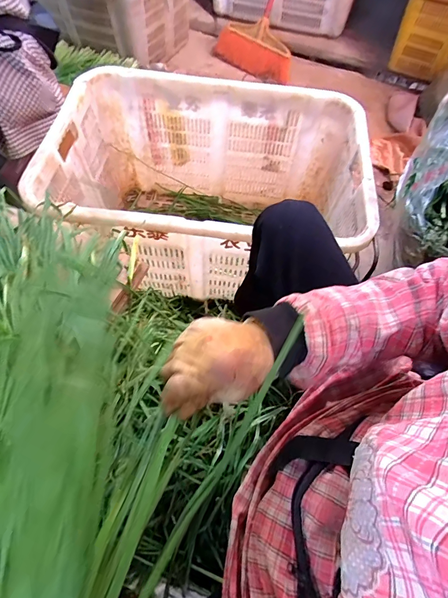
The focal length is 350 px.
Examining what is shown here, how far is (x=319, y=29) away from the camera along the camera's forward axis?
144.2 cm

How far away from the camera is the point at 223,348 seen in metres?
0.291

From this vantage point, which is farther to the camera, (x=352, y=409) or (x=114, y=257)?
(x=114, y=257)

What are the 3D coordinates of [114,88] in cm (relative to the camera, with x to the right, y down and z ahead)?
(-26.4, -50.6, 84.6)

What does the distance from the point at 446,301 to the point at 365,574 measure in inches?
9.50

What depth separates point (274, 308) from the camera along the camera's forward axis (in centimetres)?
34.7

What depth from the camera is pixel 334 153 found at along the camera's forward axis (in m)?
0.901

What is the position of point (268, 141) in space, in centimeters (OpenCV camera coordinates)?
(11.9, -42.0, 94.0)

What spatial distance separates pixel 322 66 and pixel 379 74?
28.9 cm

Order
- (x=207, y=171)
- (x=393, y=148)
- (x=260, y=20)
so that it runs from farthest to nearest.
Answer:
(x=260, y=20), (x=393, y=148), (x=207, y=171)

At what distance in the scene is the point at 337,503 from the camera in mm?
313

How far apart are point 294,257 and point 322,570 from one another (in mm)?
356

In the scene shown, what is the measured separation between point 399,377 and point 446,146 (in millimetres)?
456

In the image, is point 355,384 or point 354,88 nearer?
point 355,384

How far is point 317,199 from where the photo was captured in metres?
0.984

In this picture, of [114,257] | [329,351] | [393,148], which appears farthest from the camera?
[393,148]

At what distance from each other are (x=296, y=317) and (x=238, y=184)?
834 millimetres

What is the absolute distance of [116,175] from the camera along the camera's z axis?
105.9 centimetres

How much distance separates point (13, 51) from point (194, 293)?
2.161 ft

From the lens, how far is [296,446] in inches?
14.83

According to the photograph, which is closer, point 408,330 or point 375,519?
point 375,519

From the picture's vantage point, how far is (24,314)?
0.405 metres

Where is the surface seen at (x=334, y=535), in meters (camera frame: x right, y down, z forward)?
(0.097, 0.208, 0.309)
